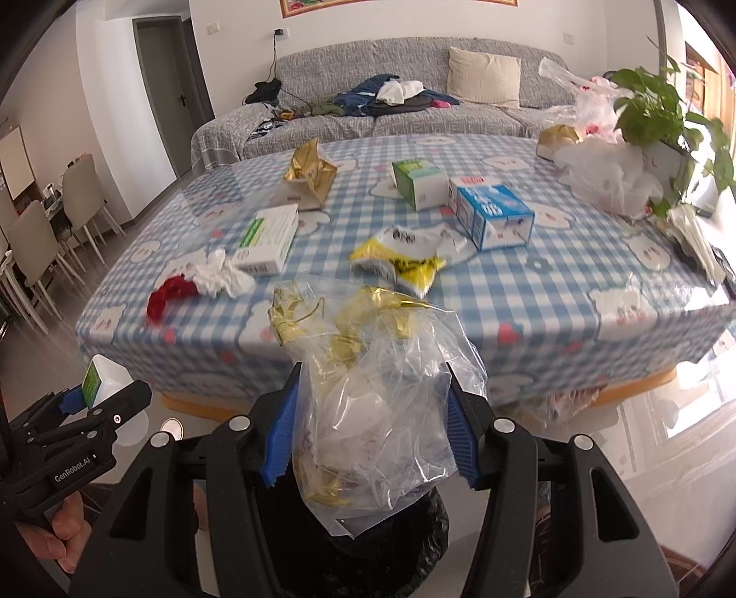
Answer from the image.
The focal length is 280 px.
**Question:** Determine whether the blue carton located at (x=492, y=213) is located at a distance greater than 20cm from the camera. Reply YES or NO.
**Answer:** YES

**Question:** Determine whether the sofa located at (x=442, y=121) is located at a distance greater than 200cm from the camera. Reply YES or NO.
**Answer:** NO

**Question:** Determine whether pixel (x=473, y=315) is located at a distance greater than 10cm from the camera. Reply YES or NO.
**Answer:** YES

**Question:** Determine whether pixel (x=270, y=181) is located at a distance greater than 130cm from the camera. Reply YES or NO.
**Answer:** NO

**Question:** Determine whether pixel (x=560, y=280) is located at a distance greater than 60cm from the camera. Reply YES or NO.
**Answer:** NO

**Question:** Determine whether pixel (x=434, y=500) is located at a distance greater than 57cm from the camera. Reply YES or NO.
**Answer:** NO

